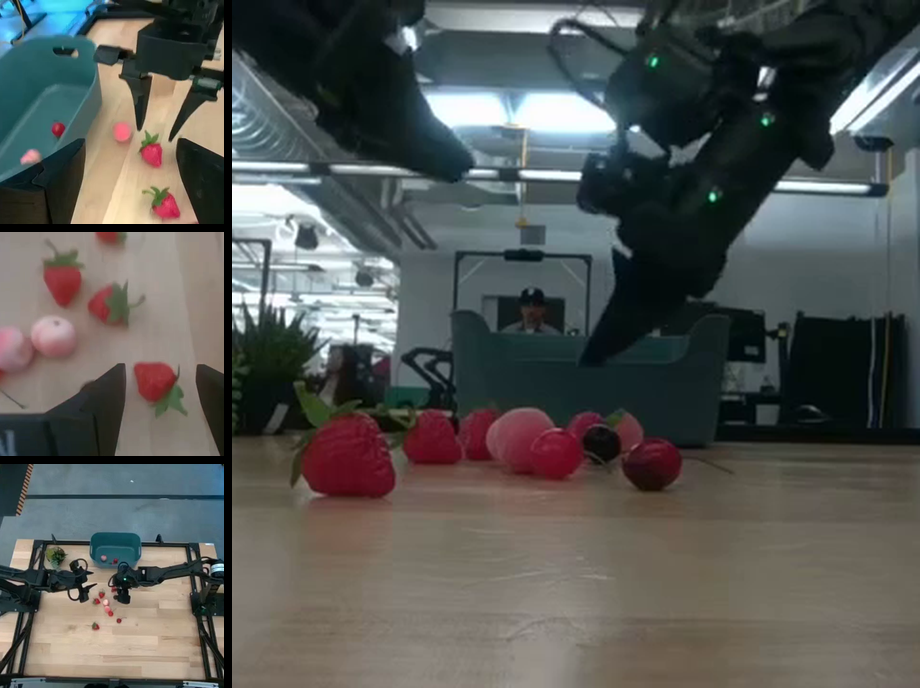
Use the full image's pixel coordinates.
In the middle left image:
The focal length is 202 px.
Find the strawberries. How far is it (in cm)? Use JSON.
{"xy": [62, 278], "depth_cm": 16.8}
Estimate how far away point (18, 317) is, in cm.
17.9
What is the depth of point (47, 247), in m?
0.202
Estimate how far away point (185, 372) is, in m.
0.181
